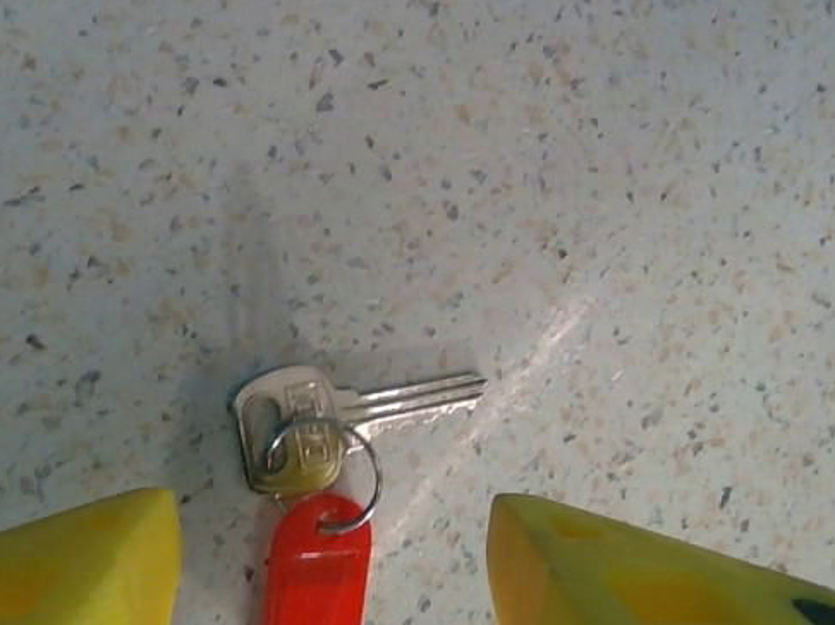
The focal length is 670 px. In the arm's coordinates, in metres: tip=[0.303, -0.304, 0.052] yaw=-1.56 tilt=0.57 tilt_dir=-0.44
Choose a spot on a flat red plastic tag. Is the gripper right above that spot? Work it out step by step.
Flat red plastic tag: at (313, 601)
Where the gripper would land: (281, 467)
Gap right in the image: about 0.006 m
Gap up in the image: about -0.025 m
Image right, in the arm's axes = (cos(yaw), sin(yaw)) = (cos(-1.56), sin(-1.56)) = (0.011, -1.000)
Image up, in the arm's axes = (-sin(yaw), cos(yaw)) = (1.000, 0.011)
Move = gap right * image right + gap up * image up = 0.006 * (0.011, -1.000) + (-0.025) * (1.000, 0.011) = (-0.025, -0.006) m
Goal = tip + move = (0.303, -0.304) + (-0.025, -0.006) = (0.278, -0.310) m
Length of the move = sqrt((-0.025)^2 + (-0.006)^2) = 0.026 m
Lined up (within 0.02 m)? 0.026 >= 0.02, so no
